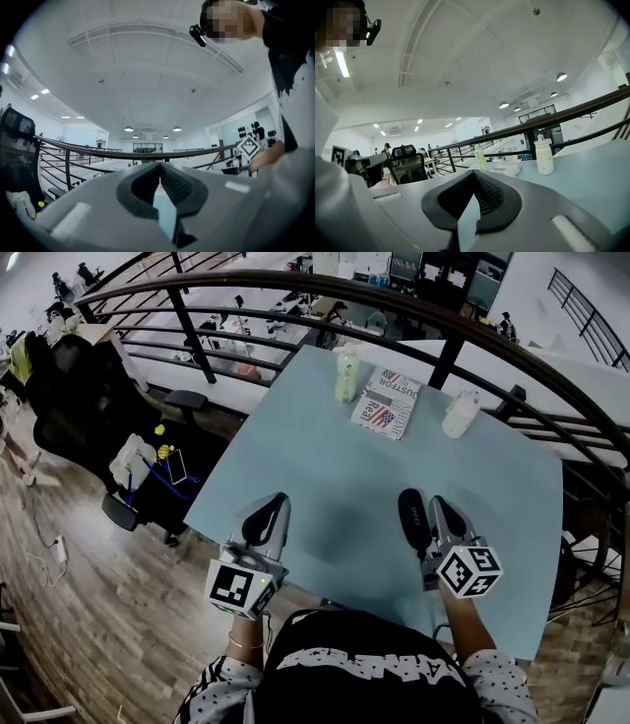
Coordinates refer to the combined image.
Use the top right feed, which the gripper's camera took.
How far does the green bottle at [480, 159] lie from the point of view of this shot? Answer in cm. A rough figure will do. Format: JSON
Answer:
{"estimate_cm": 51}
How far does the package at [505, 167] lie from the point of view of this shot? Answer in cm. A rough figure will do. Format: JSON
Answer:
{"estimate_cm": 46}
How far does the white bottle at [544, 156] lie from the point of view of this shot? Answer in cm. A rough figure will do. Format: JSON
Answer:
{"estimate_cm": 28}
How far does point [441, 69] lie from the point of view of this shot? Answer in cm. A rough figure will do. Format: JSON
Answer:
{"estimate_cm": 246}
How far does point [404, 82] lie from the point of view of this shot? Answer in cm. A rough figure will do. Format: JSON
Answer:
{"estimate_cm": 219}
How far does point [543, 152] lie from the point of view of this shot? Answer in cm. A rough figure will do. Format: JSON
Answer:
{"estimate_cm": 28}
